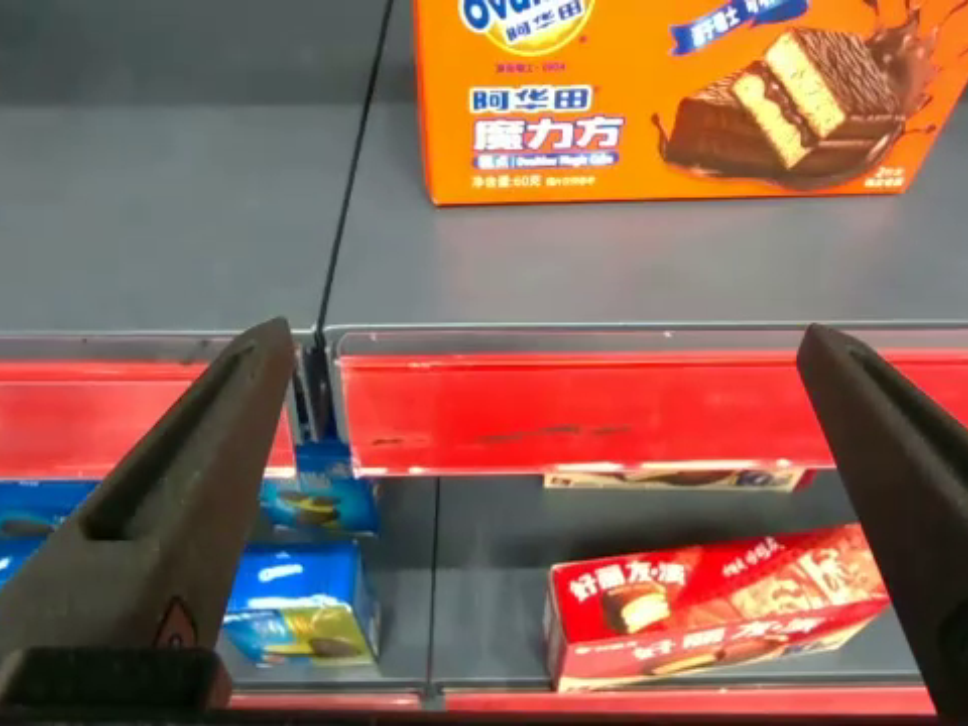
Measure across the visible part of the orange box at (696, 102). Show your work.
Actual size: about 17.7 cm
Edges: (420, 102), (954, 102)
Size in pixels = 954 - 420 = 534 px
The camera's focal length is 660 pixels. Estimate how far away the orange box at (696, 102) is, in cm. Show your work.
Depth = focal length * actual size / size in pixels = 660 * 17.7 / 534 = 21.9 cm
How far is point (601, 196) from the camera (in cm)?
23.7
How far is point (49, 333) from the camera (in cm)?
20.3
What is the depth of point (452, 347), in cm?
20.1
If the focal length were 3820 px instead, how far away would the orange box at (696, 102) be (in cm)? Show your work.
Depth = focal length * actual size / size in pixels = 3820 * 17.7 / 534 = 126.6 cm
